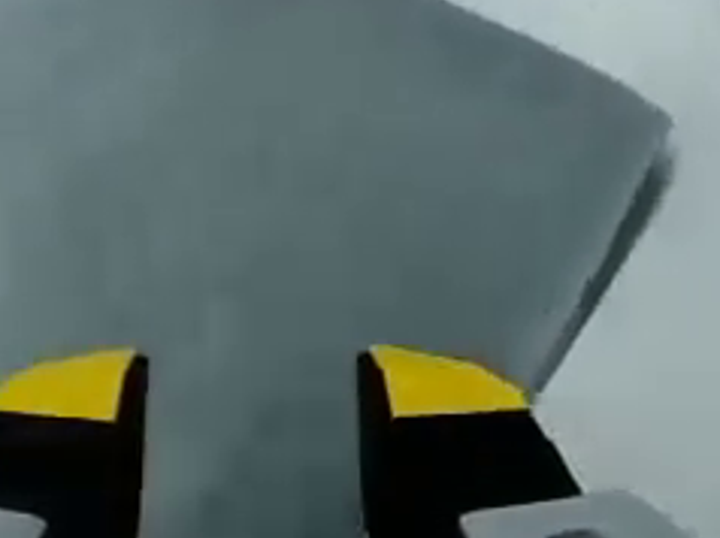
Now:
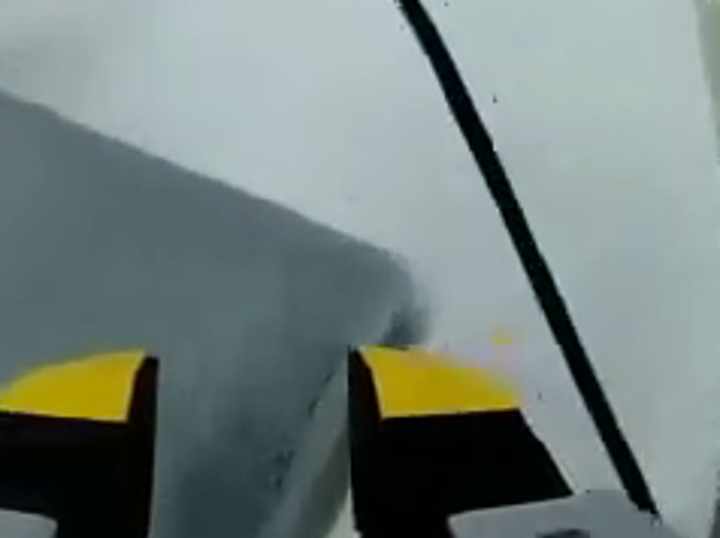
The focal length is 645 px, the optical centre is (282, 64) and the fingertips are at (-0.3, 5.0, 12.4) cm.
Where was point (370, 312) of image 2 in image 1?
[644, 152]
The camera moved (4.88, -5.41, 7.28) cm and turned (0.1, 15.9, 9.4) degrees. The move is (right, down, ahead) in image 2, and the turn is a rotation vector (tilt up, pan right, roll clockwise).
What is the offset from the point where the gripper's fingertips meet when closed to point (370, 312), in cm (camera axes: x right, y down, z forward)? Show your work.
Same point in image 1: (644, 152)
Lens distortion: significant, but it mostly cancels in the depth
Without the rotation = (644, 152) rotated by (-0.1, -15.9, -9.4) degrees = (445, 104)
Shift in y = 104 − 312 = -208 px
Pixels from centre = 104 − 64 = 40 px
Depth = (focal length × move down − pixels from centre × move ahead) / shift = (645 × (-5.41) − 40 × 7.28) / (-208) = (-3489.45 − 291.2) / (-208) = -3780.65 / (-208) = 18.2 cm
Right of the camera ≈ 2.6 cm
Down from the camera ≈ 7.5 cm
Offset = (right, down, depth) − fingertips = (2.6, 7.5, 18.2) − (-0.3, 5.0, 12.4) = (2.9, 2.5, 5.8) cm
Would the fingertips close on that exact spot? no
